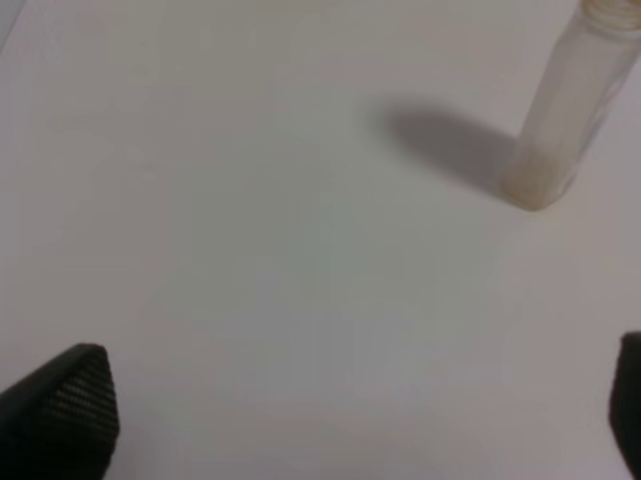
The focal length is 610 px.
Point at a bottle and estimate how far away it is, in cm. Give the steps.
Location: (566, 111)
Edge pixels: (540, 82), (605, 116)
Apparent size = √((605 - 540)² + (116 - 82)²) = 73 px
Physical size ≈ 4.1 cm
Distance = focal length × physical size / apparent size = 610 × 4.1 / 73 = 34.3 cm
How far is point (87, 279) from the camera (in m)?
0.351
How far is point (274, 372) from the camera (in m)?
0.314
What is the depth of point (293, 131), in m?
0.438
